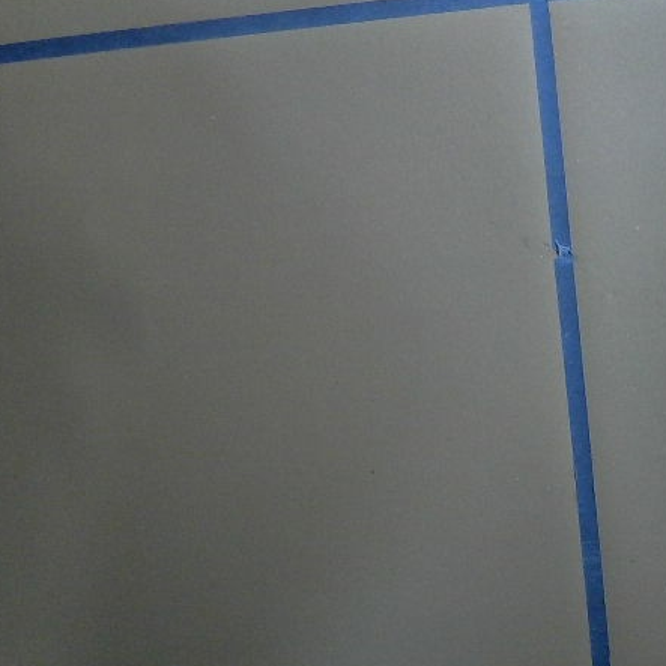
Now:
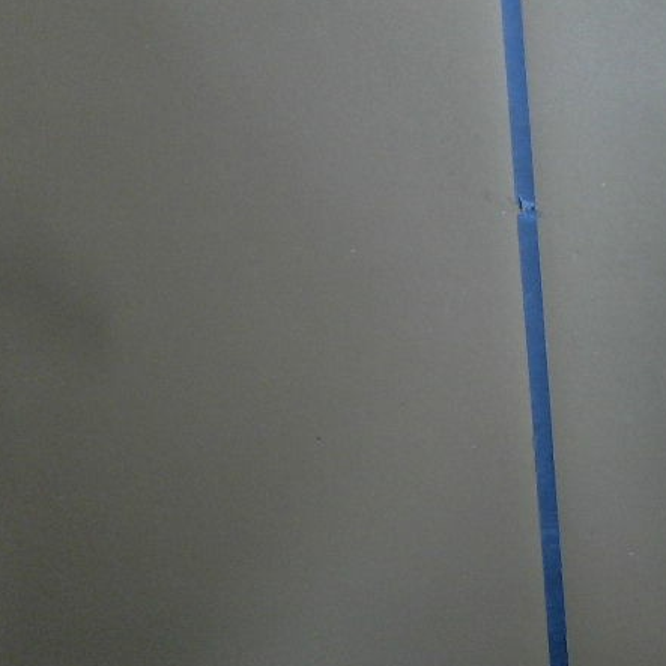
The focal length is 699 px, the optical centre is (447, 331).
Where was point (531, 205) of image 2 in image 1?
[567, 249]
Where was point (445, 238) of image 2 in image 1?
[487, 282]
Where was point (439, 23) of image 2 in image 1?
[477, 82]
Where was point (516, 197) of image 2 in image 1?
[553, 242]
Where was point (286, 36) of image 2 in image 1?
[335, 101]
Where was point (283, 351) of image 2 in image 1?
[338, 391]
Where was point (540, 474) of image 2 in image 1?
[582, 504]
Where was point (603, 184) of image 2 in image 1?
[637, 227]
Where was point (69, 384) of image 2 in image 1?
[147, 424]
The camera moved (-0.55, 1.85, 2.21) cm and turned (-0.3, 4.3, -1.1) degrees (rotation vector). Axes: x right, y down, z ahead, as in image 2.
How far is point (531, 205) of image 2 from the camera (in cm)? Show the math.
Same point in image 1: (567, 249)
Lens distortion: small
With the camera's turn undone = (567, 249) rotated by (0.3, -4.3, 1.1) degrees = (515, 248)
Shift in y = 248 - 205 = 43 px
Pixels from centre = 248 - 331 = -83 px
Depth = (focal length * move down - pixels from centre * move ahead) / shift = (699 * 1.85 - (-83) * 2.21) / 43 = (1293.15 - (-183.43)) / 43 = 1476.58 / 43 = 34.3 cm
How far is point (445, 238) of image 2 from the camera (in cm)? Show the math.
Same point in image 1: (487, 282)
Lens distortion: small
With the camera's turn undone = (487, 282) rotated by (0.3, -4.3, 1.1) degrees = (435, 279)
Shift in y = 279 - 238 = 41 px
Pixels from centre = 279 - 331 = -52 px
Depth = (focal length * move down - pixels from centre * move ahead) / shift = (699 * 1.85 - (-52) * 2.21) / 41 = (1293.15 - (-114.92)) / 41 = 1408.07 / 41 = 34.3 cm
